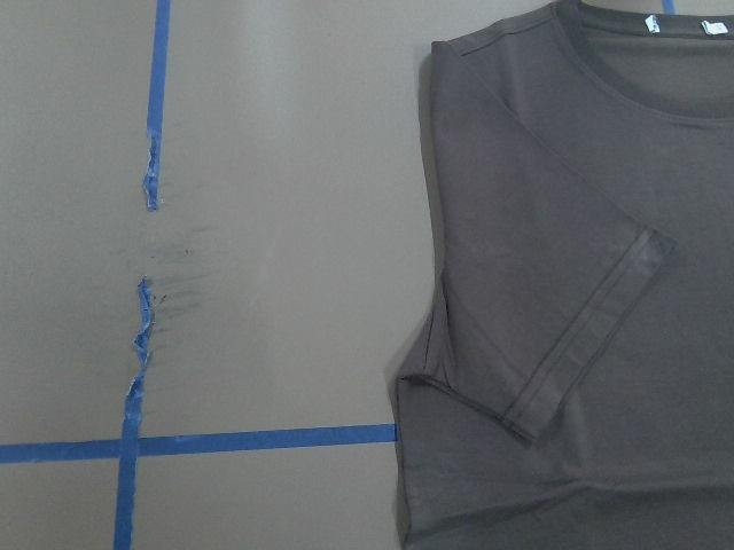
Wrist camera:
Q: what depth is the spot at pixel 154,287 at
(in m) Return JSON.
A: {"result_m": 0.327}
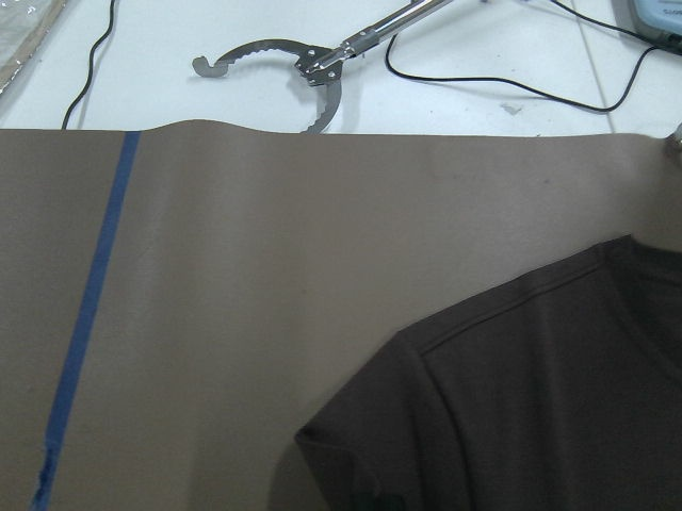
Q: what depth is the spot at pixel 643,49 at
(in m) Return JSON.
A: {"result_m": 0.535}
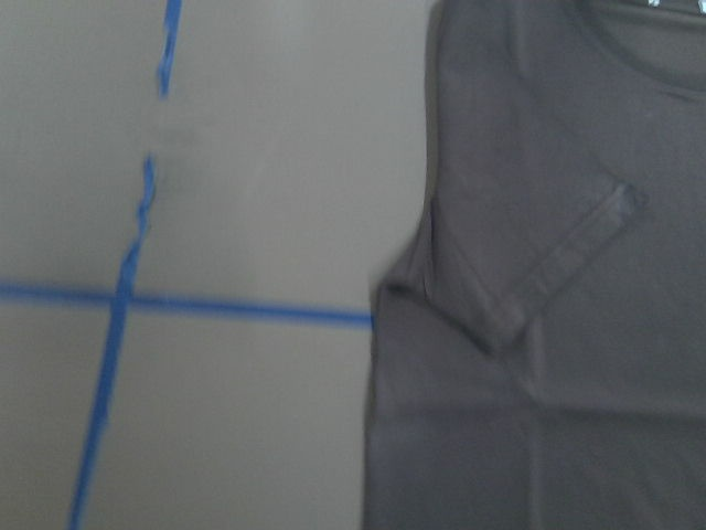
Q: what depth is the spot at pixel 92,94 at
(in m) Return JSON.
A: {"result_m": 0.341}
